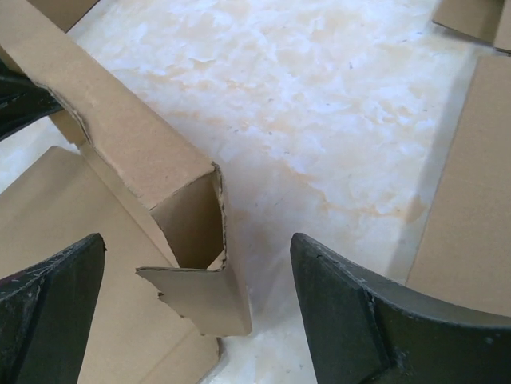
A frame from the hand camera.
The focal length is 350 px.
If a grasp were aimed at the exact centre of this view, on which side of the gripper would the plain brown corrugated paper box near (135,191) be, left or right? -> left
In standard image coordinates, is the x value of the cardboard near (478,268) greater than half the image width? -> yes
